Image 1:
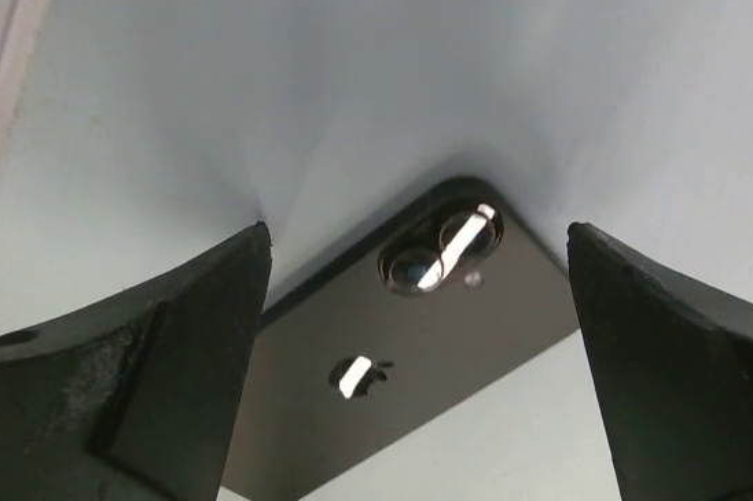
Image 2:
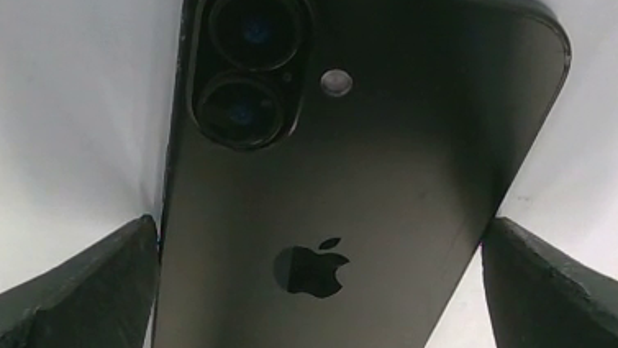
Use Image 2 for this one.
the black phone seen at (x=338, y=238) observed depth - 14 cm.
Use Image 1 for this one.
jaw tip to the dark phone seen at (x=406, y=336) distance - 4 cm.
